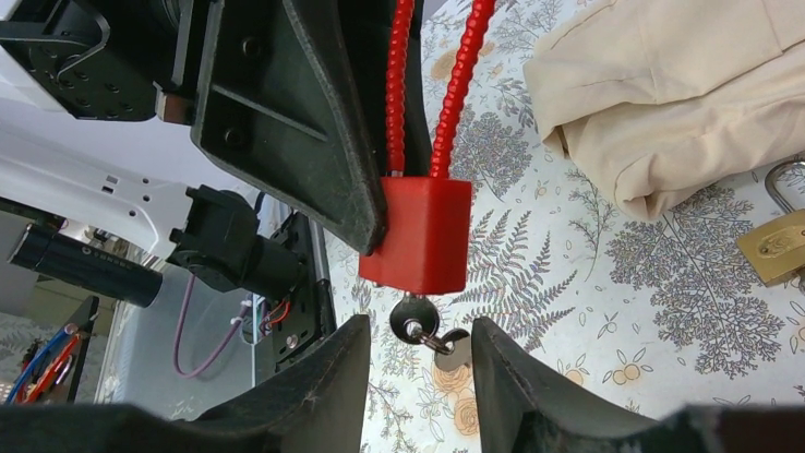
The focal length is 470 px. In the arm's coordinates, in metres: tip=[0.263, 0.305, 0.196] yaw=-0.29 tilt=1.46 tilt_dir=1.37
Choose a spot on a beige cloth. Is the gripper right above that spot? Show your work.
Beige cloth: at (686, 90)
Where the gripper would land: (420, 325)
Gap right in the image ≈ 0.097 m
Gap up in the image ≈ 0.185 m
Image right, in the arm's axes = (cos(yaw), sin(yaw)) = (cos(-0.29), sin(-0.29)) = (0.958, -0.286)
Image up, in the arm's axes = (-sin(yaw), cos(yaw)) = (0.286, 0.958)
Move = gap right × image right + gap up × image up = 0.097 × (0.958, -0.286) + 0.185 × (0.286, 0.958) = (0.146, 0.149) m
New position = tip + move = (0.263, 0.305) + (0.146, 0.149) = (0.409, 0.454) m
Distance to move = √(0.146² + 0.149²) = 0.209 m
Lined up (within 0.02 m)? 0.209 ≥ 0.02, so no
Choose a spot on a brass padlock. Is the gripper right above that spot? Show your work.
Brass padlock: at (790, 245)
Where the gripper would land: (420, 325)
Gap right in the image ≈ 0.112 m
Gap up in the image ≈ 0.079 m
Image right, in the arm's axes = (cos(yaw), sin(yaw)) = (cos(-0.29), sin(-0.29)) = (0.958, -0.286)
Image up, in the arm's axes = (-sin(yaw), cos(yaw)) = (0.286, 0.958)
Move = gap right × image right + gap up × image up = 0.112 × (0.958, -0.286) + 0.079 × (0.286, 0.958) = (0.130, 0.044) m
New position = tip + move = (0.263, 0.305) + (0.130, 0.044) = (0.393, 0.349) m
Distance to move = √(0.130² + 0.044²) = 0.137 m
Lined up (within 0.02 m)? 0.137 ≥ 0.02, so no
